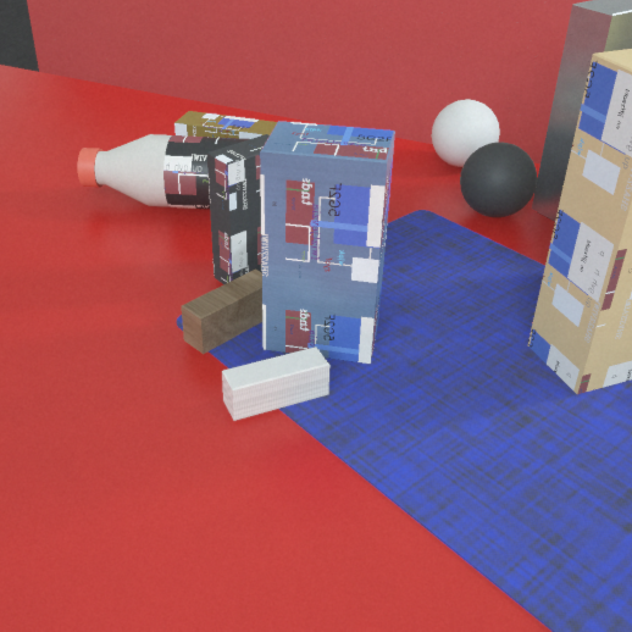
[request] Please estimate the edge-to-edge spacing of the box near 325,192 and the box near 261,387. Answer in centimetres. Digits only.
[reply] 1.8
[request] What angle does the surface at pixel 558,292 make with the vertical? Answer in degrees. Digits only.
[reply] 0
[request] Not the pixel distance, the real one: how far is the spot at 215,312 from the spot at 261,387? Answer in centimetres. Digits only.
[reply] 6.5
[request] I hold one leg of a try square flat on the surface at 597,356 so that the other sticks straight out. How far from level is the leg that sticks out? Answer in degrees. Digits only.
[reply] 0
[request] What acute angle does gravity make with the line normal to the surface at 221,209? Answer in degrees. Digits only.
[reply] 90
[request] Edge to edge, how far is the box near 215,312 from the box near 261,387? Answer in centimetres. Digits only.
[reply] 4.4
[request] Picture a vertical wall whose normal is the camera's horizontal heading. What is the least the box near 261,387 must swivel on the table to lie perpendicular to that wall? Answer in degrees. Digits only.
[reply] 65
